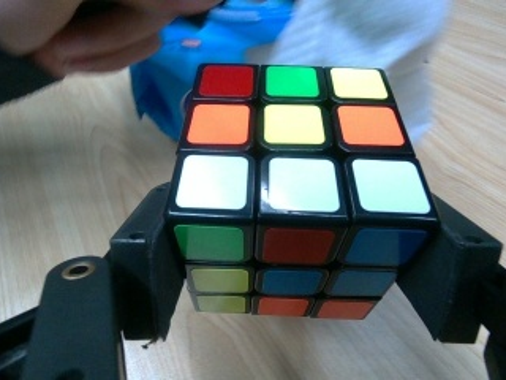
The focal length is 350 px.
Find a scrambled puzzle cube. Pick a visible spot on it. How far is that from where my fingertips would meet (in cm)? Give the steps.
Where the fingertips would meet: pixel (279, 209), depth ≈ 11.2 cm
Scrambled puzzle cube: pixel (302, 214), depth ≈ 7.0 cm
Forward = object depth - fingertip depth = 7.0 - 11.2 = -4.2 cm
Right of the fingertips ≈ 0.1 cm
Down from the fingertips ≈ -0.1 cm
Total distance = √(forward² + right² + down²) = √((-4.2)² + 0.1² + (-0.1)²) = 4.2 cm
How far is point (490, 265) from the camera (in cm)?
6.6
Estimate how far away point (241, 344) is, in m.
0.156
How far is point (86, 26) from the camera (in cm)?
13.9
